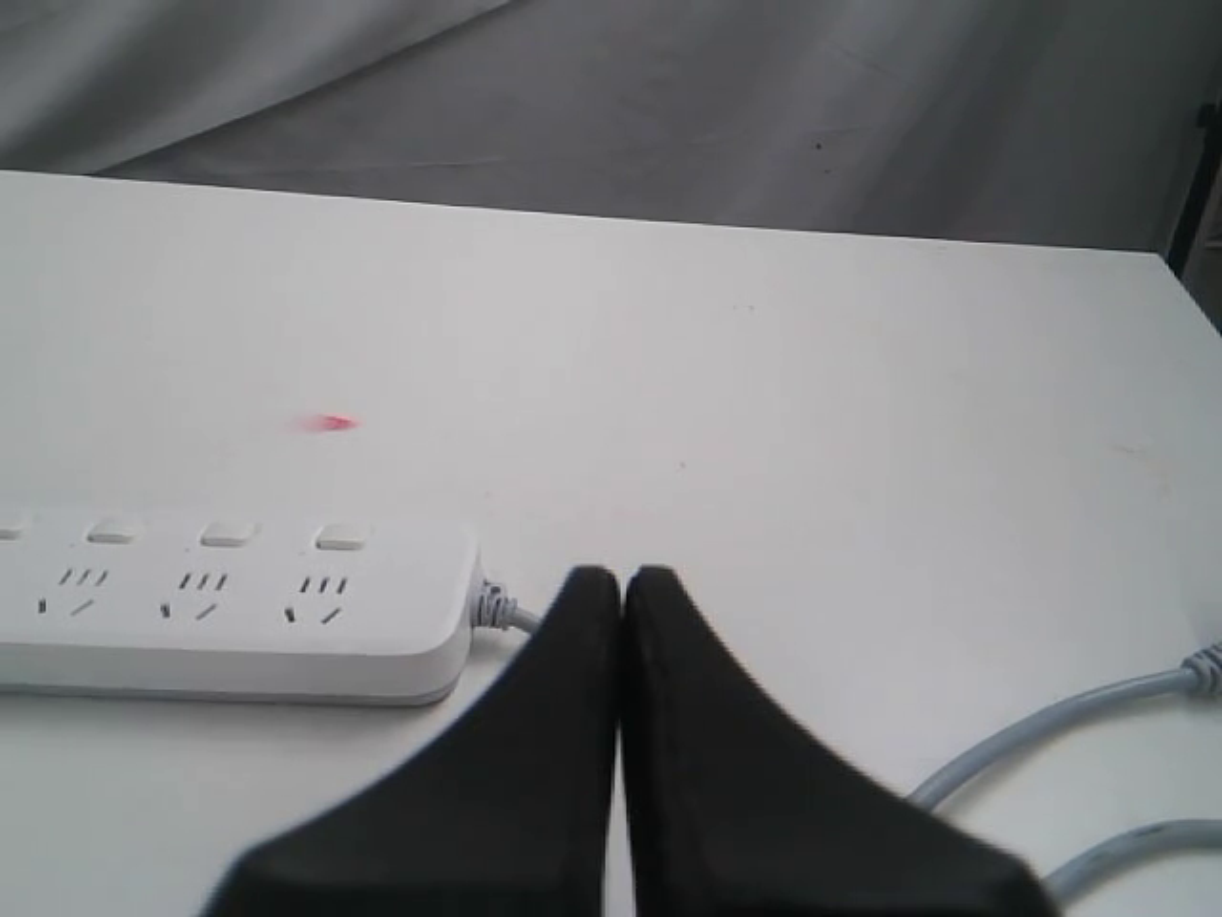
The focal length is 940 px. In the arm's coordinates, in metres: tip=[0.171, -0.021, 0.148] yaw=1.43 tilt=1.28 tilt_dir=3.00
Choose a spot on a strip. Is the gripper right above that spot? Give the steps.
Strip: pixel (230, 602)
Going straight down, the gripper lands: below the picture
Offset right in the picture: about -0.125 m
Offset up in the picture: about 0.143 m
Picture right, in the arm's axes = (cos(yaw), sin(yaw)) = (cos(1.43), sin(1.43)) = (0.140, 0.990)
Picture up, in the arm's axes = (-sin(yaw), cos(yaw)) = (-0.990, 0.140)
Move = offset right * picture right + offset up * picture up = -0.125 * (0.140, 0.990) + 0.143 * (-0.990, 0.140) = (-0.159, -0.104) m
Goal = tip + move = (0.171, -0.021) + (-0.159, -0.104) = (0.012, -0.125) m
Length of the move = sqrt((-0.159)^2 + (-0.104)^2) = 0.190 m
Lined up (within 0.02 m)? 0.190 >= 0.02, so no
